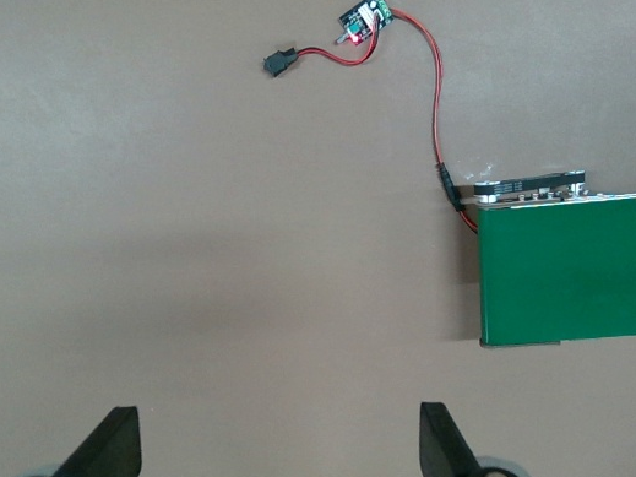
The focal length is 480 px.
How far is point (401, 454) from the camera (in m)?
0.618
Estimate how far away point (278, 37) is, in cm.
52.9
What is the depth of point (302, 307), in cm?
58.8
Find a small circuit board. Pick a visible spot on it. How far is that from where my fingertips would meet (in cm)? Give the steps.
Where the fingertips would meet: at (282, 415), depth ~ 16.4 cm
Small circuit board: at (359, 19), depth ~ 51.3 cm
Forward = object depth - fingertip depth = 51.3 - 16.4 = 34.9 cm
Right of the fingertips ~ 6.1 cm
Down from the fingertips ~ -29.7 cm
Straight-line distance = sqrt(forward**2 + right**2 + down**2) = sqrt(34.9**2 + 6.1**2 + (-29.7)**2) = 46.2 cm
